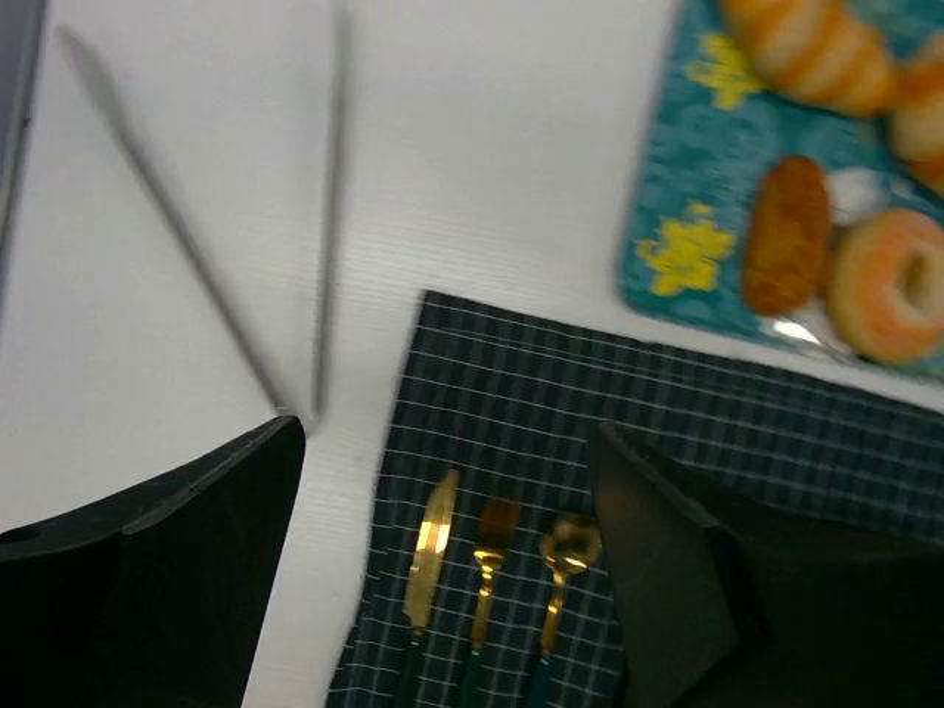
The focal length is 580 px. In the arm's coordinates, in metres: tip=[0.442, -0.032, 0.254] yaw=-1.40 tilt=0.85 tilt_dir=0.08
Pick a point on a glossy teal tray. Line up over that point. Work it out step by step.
Glossy teal tray: at (723, 132)
Spot straight below the gripper: (421, 374)
Error right in the image ≈ 0.197 m
Error up in the image ≈ 0.161 m
Image right, in the arm's axes = (cos(yaw), sin(yaw)) = (cos(-1.40), sin(-1.40)) = (0.170, -0.985)
Image up, in the arm's axes = (-sin(yaw), cos(yaw)) = (0.985, 0.170)
Move = error right × image right + error up × image up = 0.197 × (0.170, -0.985) + 0.161 × (0.985, 0.170) = (0.192, -0.167) m
Target = tip + move = (0.442, -0.032) + (0.192, -0.167) = (0.634, -0.199) m
Length of the move = √(0.192² + (-0.167)²) = 0.254 m
Lined up before the move (within 0.02 m)? 0.254 ≥ 0.02, so no
